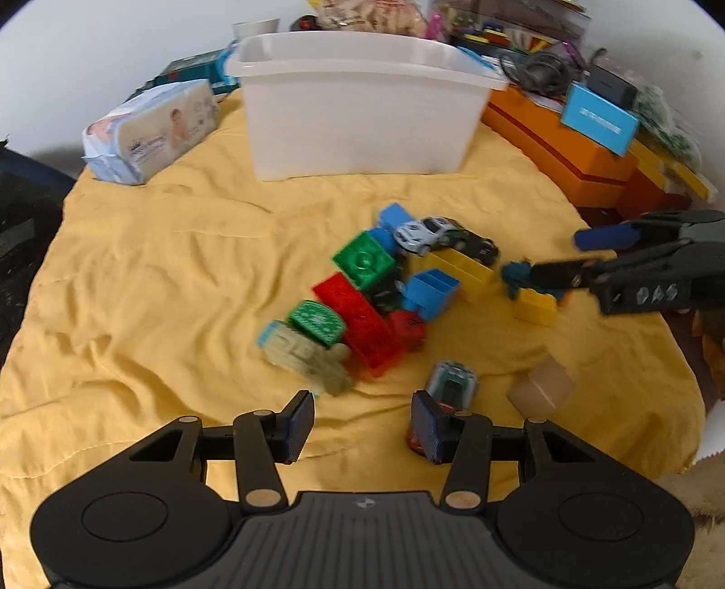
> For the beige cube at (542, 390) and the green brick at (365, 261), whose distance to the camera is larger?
green brick
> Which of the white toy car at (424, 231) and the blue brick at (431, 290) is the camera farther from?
white toy car
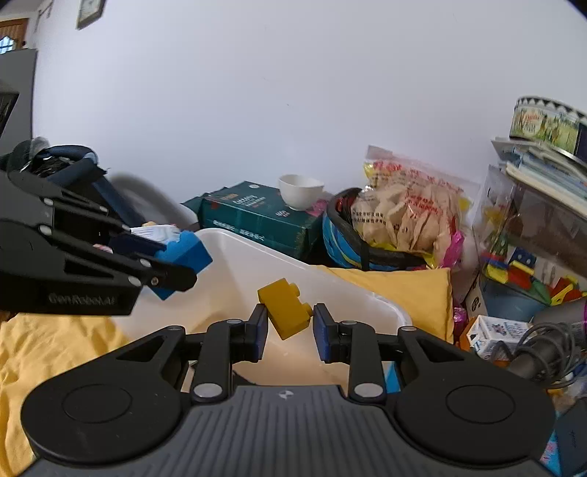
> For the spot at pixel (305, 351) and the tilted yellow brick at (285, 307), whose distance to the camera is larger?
spot at pixel (305, 351)
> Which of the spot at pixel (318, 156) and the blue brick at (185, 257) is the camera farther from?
spot at pixel (318, 156)
